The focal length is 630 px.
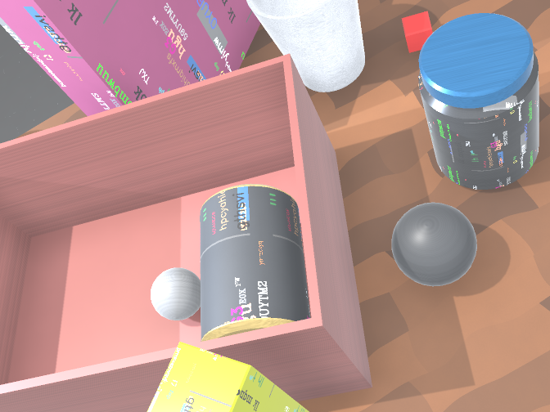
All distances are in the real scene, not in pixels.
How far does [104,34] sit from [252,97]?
11.5 cm

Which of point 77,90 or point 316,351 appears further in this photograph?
point 77,90

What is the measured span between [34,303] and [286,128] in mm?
268

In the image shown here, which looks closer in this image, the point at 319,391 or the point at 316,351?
the point at 316,351

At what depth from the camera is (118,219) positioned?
0.57 meters

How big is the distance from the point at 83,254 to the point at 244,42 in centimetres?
25.3

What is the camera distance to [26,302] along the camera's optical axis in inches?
22.06

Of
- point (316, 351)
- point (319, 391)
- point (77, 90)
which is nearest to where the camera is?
point (316, 351)

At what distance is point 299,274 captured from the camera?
42.9 centimetres

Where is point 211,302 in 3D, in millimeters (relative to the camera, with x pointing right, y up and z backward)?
(-41, -63, -412)

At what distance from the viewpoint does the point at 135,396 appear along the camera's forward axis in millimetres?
398

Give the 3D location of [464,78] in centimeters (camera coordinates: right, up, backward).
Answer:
(11.6, 7.9, -38.5)

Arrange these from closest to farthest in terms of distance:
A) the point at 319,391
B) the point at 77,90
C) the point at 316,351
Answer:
the point at 316,351 → the point at 319,391 → the point at 77,90

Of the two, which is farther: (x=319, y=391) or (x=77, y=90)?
(x=77, y=90)

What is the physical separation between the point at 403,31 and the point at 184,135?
0.752 feet

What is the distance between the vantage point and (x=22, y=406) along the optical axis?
39.7 cm

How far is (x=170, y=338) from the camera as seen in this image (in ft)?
1.61

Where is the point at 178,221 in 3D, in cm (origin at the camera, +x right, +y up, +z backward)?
(-8.3, -1.3, -54.8)

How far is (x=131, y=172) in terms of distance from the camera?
1.728 feet

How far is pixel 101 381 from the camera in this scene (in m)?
0.37

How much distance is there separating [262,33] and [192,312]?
304 mm

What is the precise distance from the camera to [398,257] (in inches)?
16.49

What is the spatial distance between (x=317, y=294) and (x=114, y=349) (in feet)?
0.77
